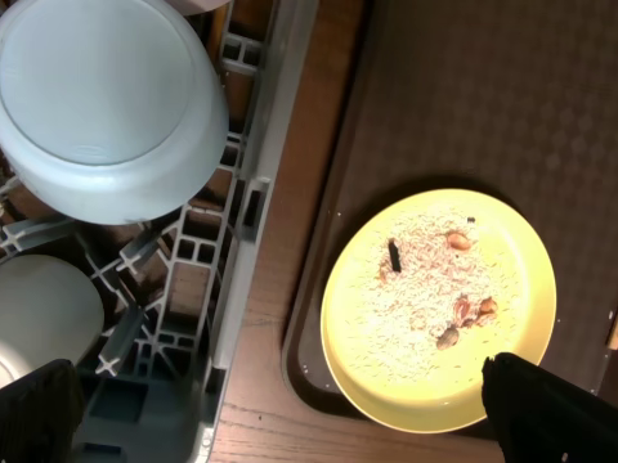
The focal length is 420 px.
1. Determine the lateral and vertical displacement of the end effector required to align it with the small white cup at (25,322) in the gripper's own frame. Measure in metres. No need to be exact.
left: 0.12 metres, down: 0.06 metres
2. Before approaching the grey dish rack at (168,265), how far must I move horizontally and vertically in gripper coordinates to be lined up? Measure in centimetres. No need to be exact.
left: 7 centimetres, down: 7 centimetres
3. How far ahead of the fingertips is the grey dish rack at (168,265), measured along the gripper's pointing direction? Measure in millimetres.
about 171 millimetres
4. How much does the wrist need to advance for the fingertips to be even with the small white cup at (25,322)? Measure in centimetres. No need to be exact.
about 9 centimetres
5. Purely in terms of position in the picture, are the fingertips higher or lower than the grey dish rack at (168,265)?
lower
